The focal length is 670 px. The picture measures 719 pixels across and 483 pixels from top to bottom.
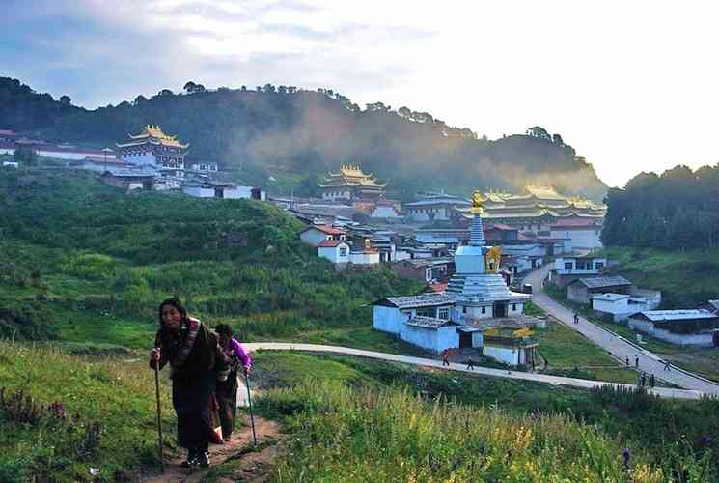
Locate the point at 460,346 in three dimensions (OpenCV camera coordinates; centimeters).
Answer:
(431, 446, 2836)

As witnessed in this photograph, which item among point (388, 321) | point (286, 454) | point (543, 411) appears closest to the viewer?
point (286, 454)

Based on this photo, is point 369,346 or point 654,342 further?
point 654,342

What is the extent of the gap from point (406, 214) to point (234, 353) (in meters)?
65.8

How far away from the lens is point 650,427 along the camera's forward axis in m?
17.1

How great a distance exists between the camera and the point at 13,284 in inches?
1032

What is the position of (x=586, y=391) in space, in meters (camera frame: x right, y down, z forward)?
(7.46, 4.94, 21.92)

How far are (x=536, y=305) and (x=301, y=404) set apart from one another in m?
32.3

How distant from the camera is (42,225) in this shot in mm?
39188

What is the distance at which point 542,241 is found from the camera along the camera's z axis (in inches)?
2421

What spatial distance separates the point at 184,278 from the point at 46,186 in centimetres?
2338

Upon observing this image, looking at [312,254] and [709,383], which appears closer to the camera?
[709,383]

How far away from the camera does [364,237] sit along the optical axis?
4262 cm

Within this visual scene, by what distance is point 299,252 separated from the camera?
3788 cm

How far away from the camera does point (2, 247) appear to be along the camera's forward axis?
32.2m

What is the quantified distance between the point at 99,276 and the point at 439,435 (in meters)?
25.3

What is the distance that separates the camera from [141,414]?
848cm

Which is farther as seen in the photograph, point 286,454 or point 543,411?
point 543,411

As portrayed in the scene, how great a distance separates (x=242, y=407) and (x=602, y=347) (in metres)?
24.2

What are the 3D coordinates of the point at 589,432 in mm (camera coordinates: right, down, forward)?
(3085, 2560, 8953)

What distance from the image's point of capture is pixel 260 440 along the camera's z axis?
855 cm

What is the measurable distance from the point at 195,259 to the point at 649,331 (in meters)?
24.1

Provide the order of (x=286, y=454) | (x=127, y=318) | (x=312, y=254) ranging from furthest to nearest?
1. (x=312, y=254)
2. (x=127, y=318)
3. (x=286, y=454)
